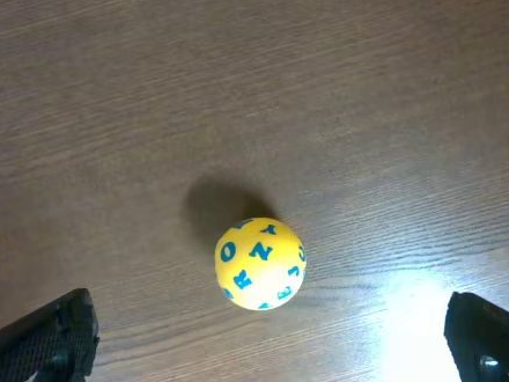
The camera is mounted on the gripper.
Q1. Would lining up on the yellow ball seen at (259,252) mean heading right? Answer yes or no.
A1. No.

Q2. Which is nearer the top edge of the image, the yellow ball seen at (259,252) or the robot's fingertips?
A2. The yellow ball seen at (259,252).

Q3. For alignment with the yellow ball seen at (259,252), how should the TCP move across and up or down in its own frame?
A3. Left: 0.4 in and down: 3.1 in.

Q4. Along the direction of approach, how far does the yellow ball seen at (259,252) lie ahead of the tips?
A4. Approx. 5.2 in.

